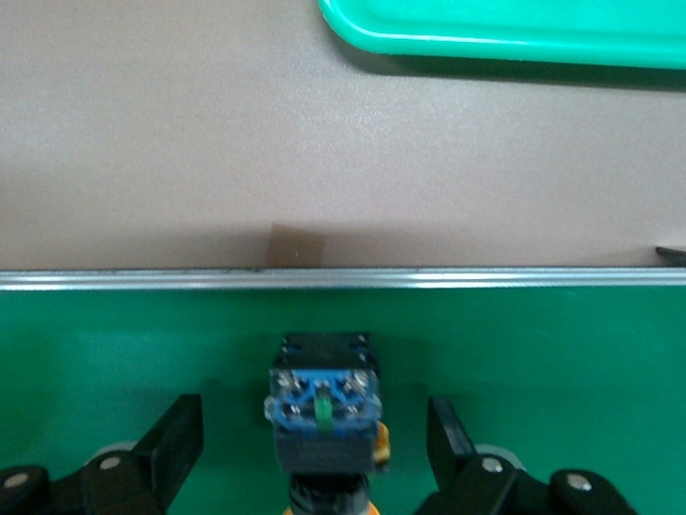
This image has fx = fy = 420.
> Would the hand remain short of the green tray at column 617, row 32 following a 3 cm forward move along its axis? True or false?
true
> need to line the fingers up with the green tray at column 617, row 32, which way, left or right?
right
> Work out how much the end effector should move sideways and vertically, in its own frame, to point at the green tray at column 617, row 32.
right 14.0 cm / up 16.2 cm
